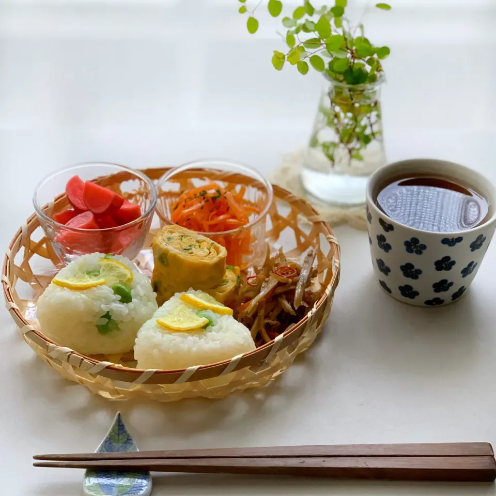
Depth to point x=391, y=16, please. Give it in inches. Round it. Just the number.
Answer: 37
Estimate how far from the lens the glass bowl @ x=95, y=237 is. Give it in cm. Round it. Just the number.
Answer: 61
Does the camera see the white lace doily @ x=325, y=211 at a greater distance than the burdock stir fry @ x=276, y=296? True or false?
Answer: True
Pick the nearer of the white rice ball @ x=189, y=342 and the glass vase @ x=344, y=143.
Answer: white rice ball
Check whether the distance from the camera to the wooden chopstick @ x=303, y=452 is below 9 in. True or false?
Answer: False
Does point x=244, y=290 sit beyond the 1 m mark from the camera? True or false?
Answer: False
